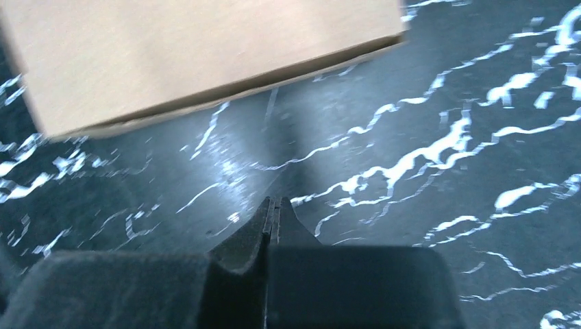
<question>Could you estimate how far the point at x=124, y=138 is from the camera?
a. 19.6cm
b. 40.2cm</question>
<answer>a</answer>
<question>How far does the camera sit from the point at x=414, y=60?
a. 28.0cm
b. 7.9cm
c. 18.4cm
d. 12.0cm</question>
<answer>c</answer>
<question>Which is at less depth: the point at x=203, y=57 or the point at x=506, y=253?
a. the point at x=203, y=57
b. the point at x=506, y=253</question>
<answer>a</answer>
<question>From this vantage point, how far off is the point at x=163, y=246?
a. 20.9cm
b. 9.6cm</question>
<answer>a</answer>
